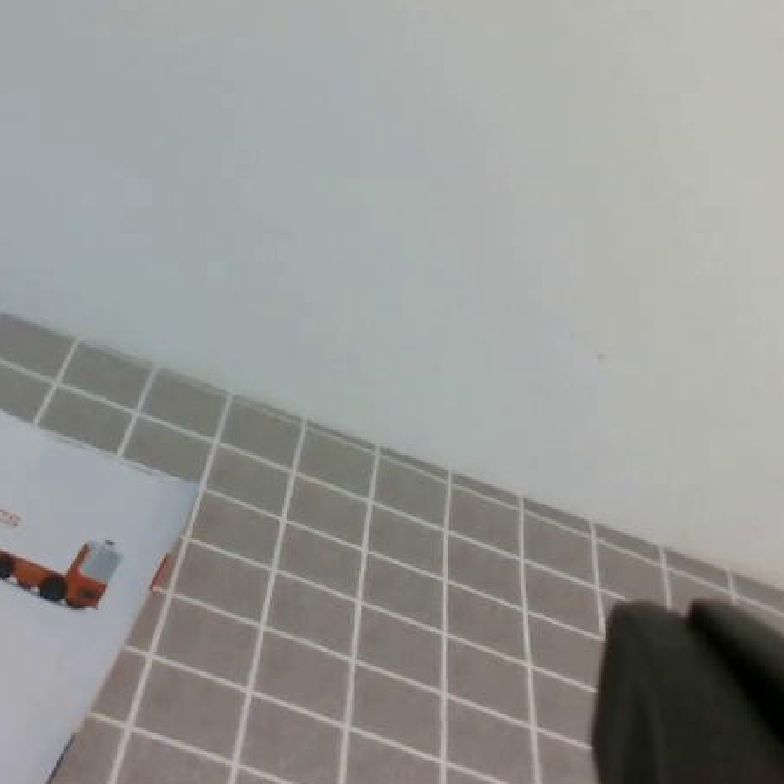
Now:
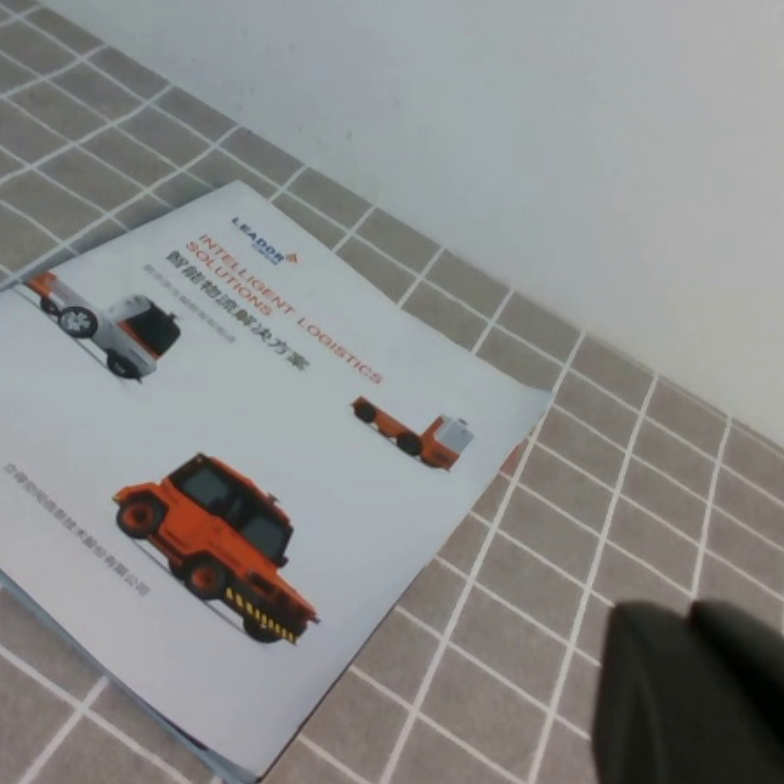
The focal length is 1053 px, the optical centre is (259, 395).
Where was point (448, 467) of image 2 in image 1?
[96, 603]
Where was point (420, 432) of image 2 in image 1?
[65, 571]
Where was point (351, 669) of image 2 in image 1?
out of view
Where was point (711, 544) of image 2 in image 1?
[368, 595]
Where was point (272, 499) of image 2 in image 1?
out of view
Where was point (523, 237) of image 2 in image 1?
[151, 321]
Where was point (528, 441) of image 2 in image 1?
[182, 541]
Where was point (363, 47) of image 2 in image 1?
out of view
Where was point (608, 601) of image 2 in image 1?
[271, 698]
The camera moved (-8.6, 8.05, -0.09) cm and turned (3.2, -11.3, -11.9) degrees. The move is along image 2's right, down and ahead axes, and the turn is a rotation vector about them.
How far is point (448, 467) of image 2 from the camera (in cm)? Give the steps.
Match in image 1: (96, 603)
Lens distortion: small
Without the rotation = (96, 603) rotated by (-3.2, 11.3, 11.9) degrees = (258, 644)
Shift in x = 258 - 448 = -190 px
Pixels from centre = 258 - 259 = -1 px
Depth = (focal length * move right - pixels from centre * move ahead) / shift = (1053 * (-8.6) - (-1) * (-0.09)) / (-190) = (-9055.8 - 0.09) / (-190) = -9055.89 / (-190) = 47.7 cm
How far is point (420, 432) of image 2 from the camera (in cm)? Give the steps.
Match in image 1: (65, 571)
Lens distortion: small
Without the rotation = (65, 571) rotated by (-3.2, 11.3, 11.9) degrees = (235, 606)
Shift in x = 235 - 420 = -185 px
Pixels from centre = 235 - 259 = -24 px
Depth = (focal length * move right - pixels from centre * move ahead) / shift = (1053 * (-8.6) - (-24) * (-0.09)) / (-185) = (-9055.8 - 2.16) / (-185) = -9057.96 / (-185) = 49.0 cm
